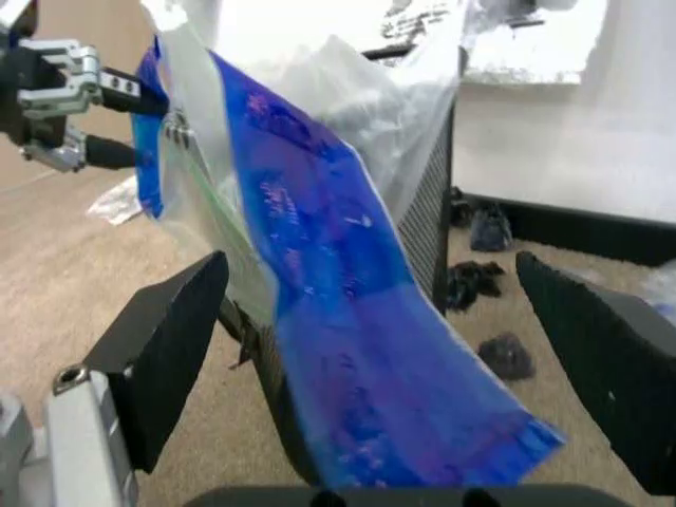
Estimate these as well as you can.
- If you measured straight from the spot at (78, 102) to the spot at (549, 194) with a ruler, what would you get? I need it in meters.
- Roughly 0.573 m.
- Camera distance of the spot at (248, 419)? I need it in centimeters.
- Roughly 41.6 cm.
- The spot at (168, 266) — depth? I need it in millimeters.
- Roughly 752 mm.
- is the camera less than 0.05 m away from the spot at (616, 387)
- No.
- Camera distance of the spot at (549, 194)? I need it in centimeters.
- Roughly 50.5 cm.
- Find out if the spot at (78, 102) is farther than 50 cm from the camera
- No.
